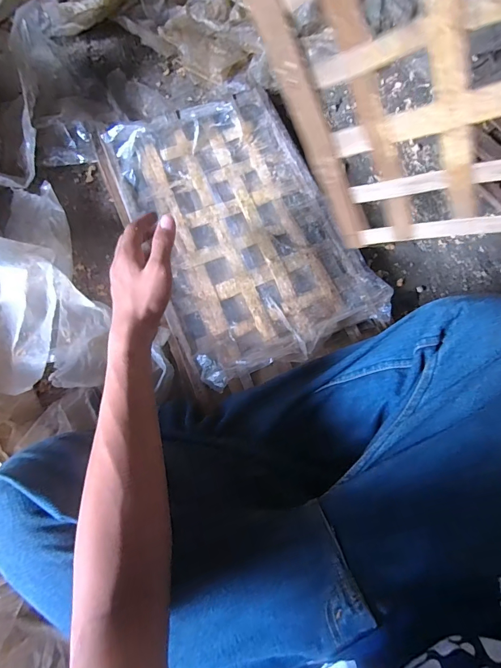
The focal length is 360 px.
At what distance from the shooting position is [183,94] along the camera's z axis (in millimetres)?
698

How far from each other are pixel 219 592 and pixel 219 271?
0.426 metres

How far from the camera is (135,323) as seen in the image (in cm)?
35.5

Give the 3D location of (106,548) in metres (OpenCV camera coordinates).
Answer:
(-0.110, 0.164, 0.277)

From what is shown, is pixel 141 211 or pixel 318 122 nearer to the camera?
pixel 318 122

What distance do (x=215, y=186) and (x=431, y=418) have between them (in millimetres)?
494

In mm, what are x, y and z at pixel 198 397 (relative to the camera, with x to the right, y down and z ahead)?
(-75, 91, 524)

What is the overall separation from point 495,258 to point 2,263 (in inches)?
31.16

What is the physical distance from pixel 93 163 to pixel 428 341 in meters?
0.618

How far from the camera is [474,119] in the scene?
1.095ft

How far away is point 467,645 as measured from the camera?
0.274 m

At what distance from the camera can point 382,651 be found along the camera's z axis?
0.314 metres

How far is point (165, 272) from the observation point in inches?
14.42

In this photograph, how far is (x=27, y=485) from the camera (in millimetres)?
319

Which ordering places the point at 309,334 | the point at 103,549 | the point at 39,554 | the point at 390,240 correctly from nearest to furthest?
1. the point at 103,549
2. the point at 39,554
3. the point at 390,240
4. the point at 309,334

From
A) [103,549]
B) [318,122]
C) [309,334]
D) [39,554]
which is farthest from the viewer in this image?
[309,334]

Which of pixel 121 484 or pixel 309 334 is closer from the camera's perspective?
pixel 121 484

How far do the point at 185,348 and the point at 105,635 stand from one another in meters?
0.348

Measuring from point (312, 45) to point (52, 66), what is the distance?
58.7 cm

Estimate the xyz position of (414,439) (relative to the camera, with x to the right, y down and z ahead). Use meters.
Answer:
(0.165, 0.106, 0.364)

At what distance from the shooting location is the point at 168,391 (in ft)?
1.677

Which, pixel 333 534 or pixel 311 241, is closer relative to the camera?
pixel 333 534

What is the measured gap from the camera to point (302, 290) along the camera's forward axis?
59.2 centimetres
